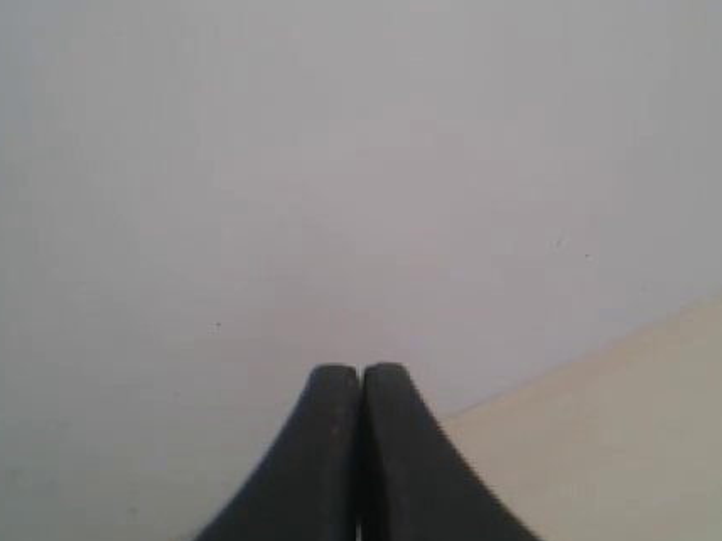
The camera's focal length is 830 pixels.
1. Work out how much farther the spot at pixel (x=46, y=272) lies from the camera than the spot at pixel (x=238, y=499) does. Use a full sentence.
The extra depth of the spot at pixel (x=46, y=272) over the spot at pixel (x=238, y=499) is 524 mm.
2. I need the actual distance from the spot at pixel (x=238, y=499) to the spot at pixel (x=690, y=160), not the on-screen one. Use a full sentence.
Measured in 3D, the distance from the spot at pixel (x=238, y=499) to the spot at pixel (x=690, y=160) is 621 mm.
3. how far away is the spot at pixel (x=690, y=160) from the camera in this shot
Use a full sentence.
Measured from the camera, the spot at pixel (x=690, y=160) is 636 mm away.
4. What's the depth of the spot at pixel (x=528, y=19) in this frame? Use a full sentence.
From the viewpoint of this photo, the spot at pixel (x=528, y=19) is 572 mm away.
5. Looking at this photo, what's the depth of the spot at pixel (x=598, y=310)? Use a full sentence.
The photo places the spot at pixel (x=598, y=310) at a depth of 679 mm.
6. What distance is there between the spot at pixel (x=528, y=19) and the spot at pixel (x=598, y=310)? Use a full sentence.
The estimated distance from the spot at pixel (x=598, y=310) to the spot at pixel (x=528, y=19) is 245 mm.
7. I need to know: is the spot at pixel (x=677, y=240) over 1000 mm from the camera? Answer yes or no.
No
